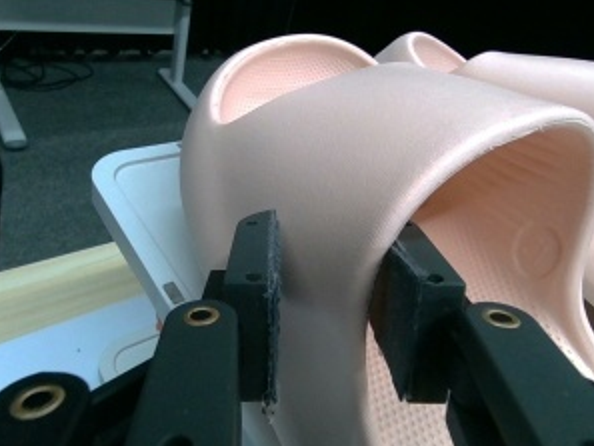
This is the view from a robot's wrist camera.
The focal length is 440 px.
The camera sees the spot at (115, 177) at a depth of 0.194 metres.
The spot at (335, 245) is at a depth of 0.091 metres.
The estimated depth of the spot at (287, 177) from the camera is 0.109 metres.
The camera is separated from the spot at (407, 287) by 0.078 metres.
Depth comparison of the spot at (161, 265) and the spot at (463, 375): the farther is the spot at (161, 265).
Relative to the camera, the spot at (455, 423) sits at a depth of 0.071 metres.
